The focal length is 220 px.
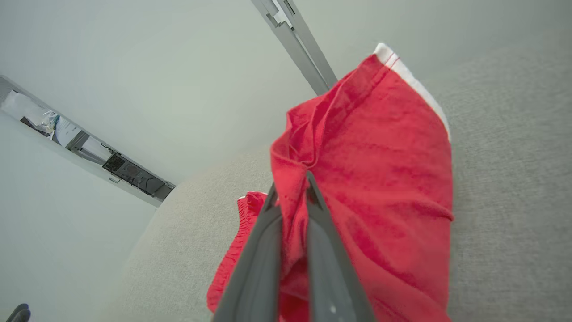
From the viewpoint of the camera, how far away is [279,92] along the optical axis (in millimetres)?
667

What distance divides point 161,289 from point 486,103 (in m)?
0.464

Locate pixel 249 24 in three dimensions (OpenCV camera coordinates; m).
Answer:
(-0.085, -0.335, 0.539)

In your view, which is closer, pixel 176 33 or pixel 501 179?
pixel 501 179

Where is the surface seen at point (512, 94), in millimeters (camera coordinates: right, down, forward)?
(216, -62, 197)

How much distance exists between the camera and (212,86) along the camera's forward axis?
701 millimetres

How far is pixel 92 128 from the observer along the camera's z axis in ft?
3.284

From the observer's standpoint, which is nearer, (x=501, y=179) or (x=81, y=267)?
(x=501, y=179)

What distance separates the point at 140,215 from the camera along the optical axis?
3.057 feet

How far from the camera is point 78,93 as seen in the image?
0.844 meters

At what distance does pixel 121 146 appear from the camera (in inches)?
41.86

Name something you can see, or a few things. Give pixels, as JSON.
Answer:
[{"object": "garment", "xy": [380, 178]}]

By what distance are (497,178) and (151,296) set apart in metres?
0.440

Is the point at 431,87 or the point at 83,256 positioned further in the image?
the point at 83,256

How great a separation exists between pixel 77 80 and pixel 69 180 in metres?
0.376

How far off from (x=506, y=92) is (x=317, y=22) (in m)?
0.418

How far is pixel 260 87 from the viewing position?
67.0cm

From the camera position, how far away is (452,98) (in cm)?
23.8
